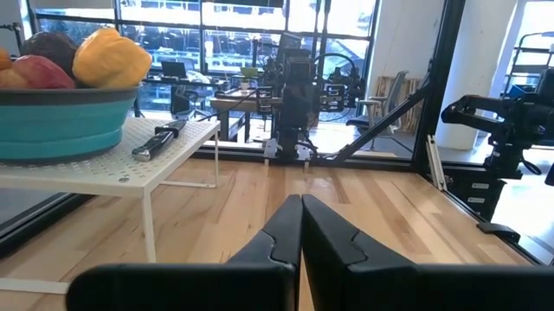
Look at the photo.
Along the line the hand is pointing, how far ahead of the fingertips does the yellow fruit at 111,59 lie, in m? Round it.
~0.23 m
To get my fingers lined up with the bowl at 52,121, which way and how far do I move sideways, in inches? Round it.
9 in to the left
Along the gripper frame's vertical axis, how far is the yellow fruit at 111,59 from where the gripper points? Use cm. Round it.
5 cm up
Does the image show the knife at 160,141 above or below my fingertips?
Above
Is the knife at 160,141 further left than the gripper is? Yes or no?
Yes
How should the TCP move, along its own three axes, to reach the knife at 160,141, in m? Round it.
0.17 m to the left / 0.05 m down / 0.25 m forward
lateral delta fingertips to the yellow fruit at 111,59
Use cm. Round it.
20 cm to the left
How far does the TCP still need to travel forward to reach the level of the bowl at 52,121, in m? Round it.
~0.16 m
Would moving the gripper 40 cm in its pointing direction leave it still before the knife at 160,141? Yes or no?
No
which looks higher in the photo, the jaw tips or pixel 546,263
The jaw tips
